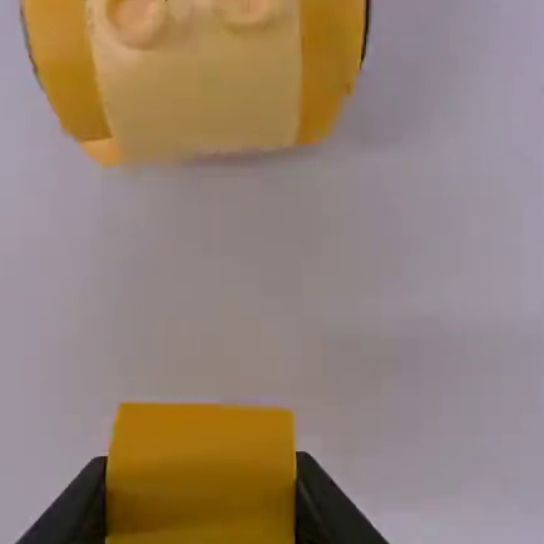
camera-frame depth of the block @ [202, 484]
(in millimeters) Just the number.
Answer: 80
